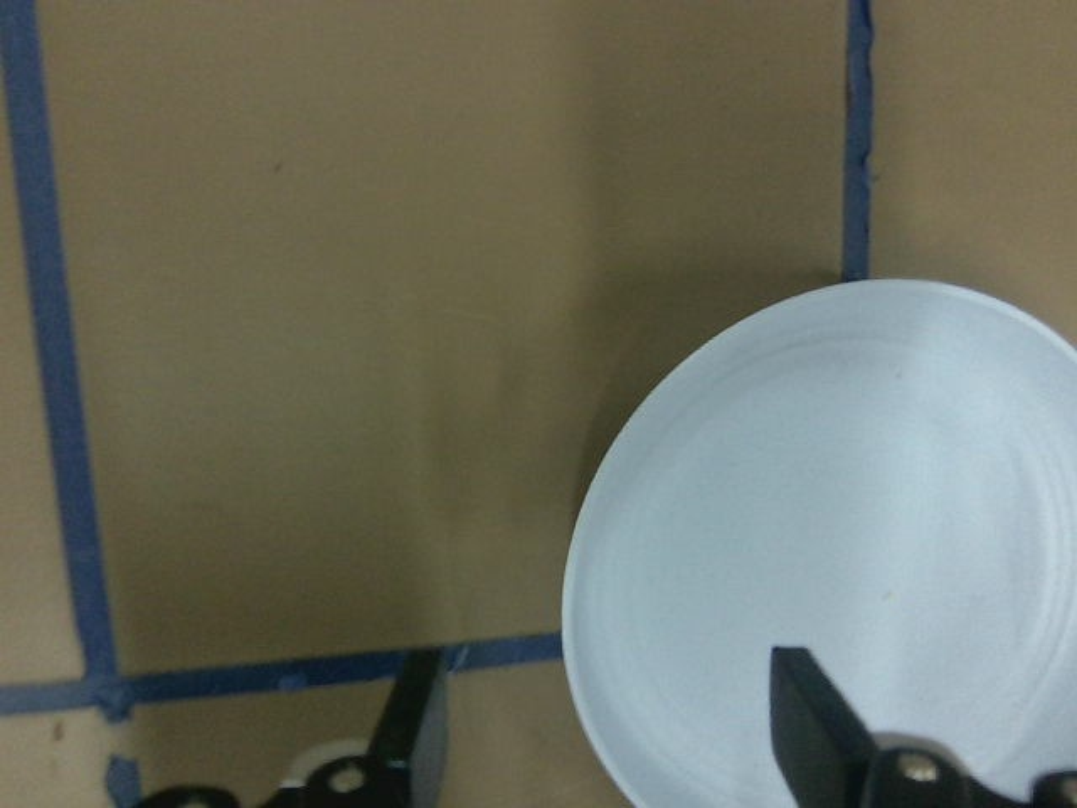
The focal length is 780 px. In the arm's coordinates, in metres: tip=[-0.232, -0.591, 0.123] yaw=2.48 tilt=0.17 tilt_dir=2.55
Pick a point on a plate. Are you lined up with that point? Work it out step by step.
Plate: at (843, 483)
Spot straight below the gripper: (520, 530)
Offset right in the image: about 0.121 m
Offset up in the image: about 0.012 m
Image right, in the arm's axes = (cos(yaw), sin(yaw)) = (cos(2.48), sin(2.48)) = (-0.789, 0.614)
Image up, in the arm's axes = (-sin(yaw), cos(yaw)) = (-0.614, -0.789)
Move = offset right * image right + offset up * image up = 0.121 * (-0.789, 0.614) + 0.012 * (-0.614, -0.789) = (-0.103, 0.065) m
Goal = tip + move = (-0.232, -0.591) + (-0.103, 0.065) = (-0.335, -0.526) m
Distance to move = sqrt((-0.103)^2 + 0.065^2) = 0.122 m
Lined up (within 0.02 m)? 0.122 >= 0.02, so no
